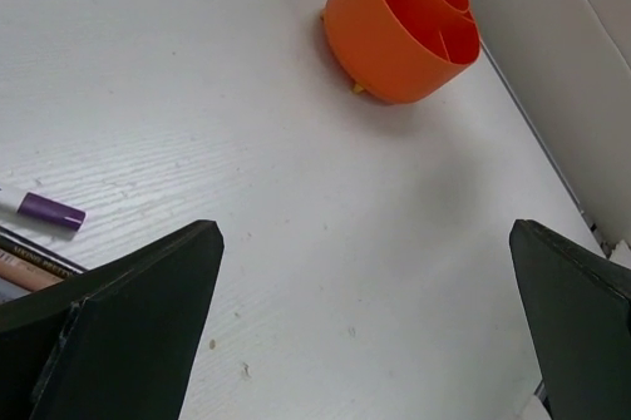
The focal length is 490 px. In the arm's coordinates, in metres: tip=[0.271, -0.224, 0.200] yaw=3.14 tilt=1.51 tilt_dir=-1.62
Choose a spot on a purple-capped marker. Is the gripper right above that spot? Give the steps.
Purple-capped marker: at (19, 201)
Spot straight below the gripper: (156, 360)
Error right in the picture ≈ -0.091 m
Error up in the picture ≈ 0.064 m
Picture right, in the arm's axes = (cos(yaw), sin(yaw)) = (cos(3.14), sin(3.14)) = (-1.000, 0.002)
Picture up, in the arm's axes = (-sin(yaw), cos(yaw)) = (-0.002, -1.000)
Move = error right × picture right + error up × picture up = -0.091 × (-1.000, 0.002) + 0.064 × (-0.002, -1.000) = (0.091, -0.064) m
Goal = tip + move = (0.271, -0.224) + (0.091, -0.064) = (0.362, -0.288) m
Distance to move = √(0.091² + (-0.064)²) = 0.111 m
Lined up (within 0.02 m)? 0.111 ≥ 0.02, so no
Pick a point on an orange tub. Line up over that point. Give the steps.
Orange tub: at (403, 36)
Spot straight below the gripper: (156, 360)
Error right in the picture ≈ 0.112 m
Error up in the picture ≈ 0.271 m
Picture right, in the arm's axes = (cos(yaw), sin(yaw)) = (cos(3.14), sin(3.14)) = (-1.000, 0.002)
Picture up, in the arm's axes = (-sin(yaw), cos(yaw)) = (-0.002, -1.000)
Move = error right × picture right + error up × picture up = 0.112 × (-1.000, 0.002) + 0.271 × (-0.002, -1.000) = (-0.113, -0.271) m
Goal = tip + move = (0.271, -0.224) + (-0.113, -0.271) = (0.158, -0.495) m
Distance to move = √((-0.113)² + (-0.271)²) = 0.294 m
Lined up before moving (within 0.02 m)? 0.294 ≥ 0.02, so no
